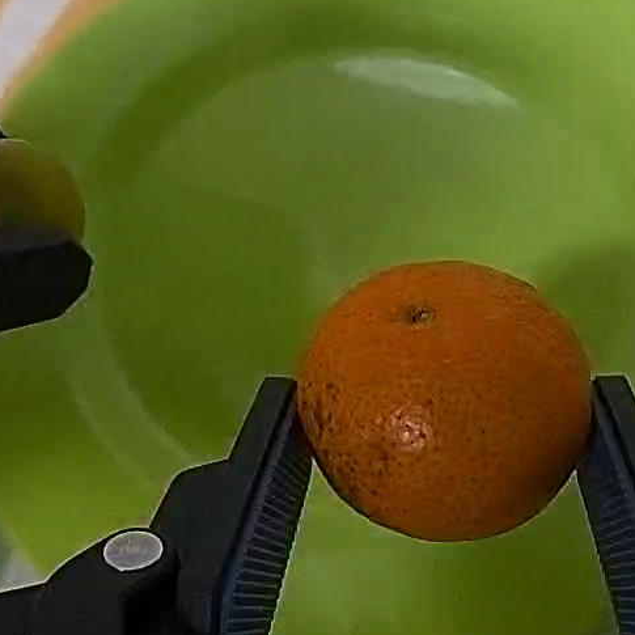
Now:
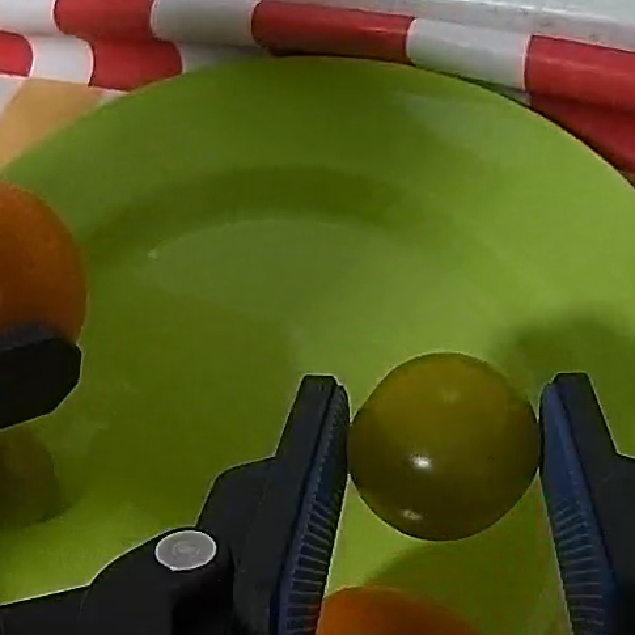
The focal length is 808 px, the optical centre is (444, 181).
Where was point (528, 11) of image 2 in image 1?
out of view
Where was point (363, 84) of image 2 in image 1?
out of view
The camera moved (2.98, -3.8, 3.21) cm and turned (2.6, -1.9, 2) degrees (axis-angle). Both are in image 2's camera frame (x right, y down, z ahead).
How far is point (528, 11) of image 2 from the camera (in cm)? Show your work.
In image 1: out of view, so can't triangulate
Depth ≈ 19.4 cm
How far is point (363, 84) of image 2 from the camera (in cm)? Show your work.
In image 1: out of view, so can't triangulate
Depth ≈ 20.9 cm
